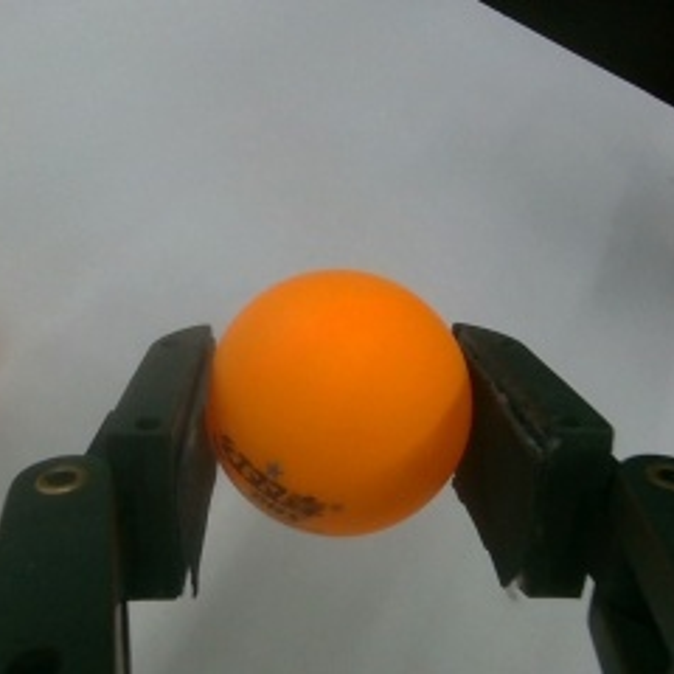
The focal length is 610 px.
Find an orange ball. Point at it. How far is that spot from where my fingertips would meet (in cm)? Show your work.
Where the fingertips would meet: pixel (324, 377), depth ~ 11.4 cm
Orange ball: pixel (341, 380), depth ~ 6.7 cm
Forward = object depth - fingertip depth = 6.7 - 11.4 = -4.7 cm
Right of the fingertips ~ -0.2 cm
Down from the fingertips ~ -0.3 cm
Total distance = sqrt(forward**2 + right**2 + down**2) = sqrt((-4.7)**2 + (-0.2)**2 + (-0.3)**2) = 4.7 cm
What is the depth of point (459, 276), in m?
0.24
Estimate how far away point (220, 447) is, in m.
0.08
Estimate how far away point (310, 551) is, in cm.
16.5
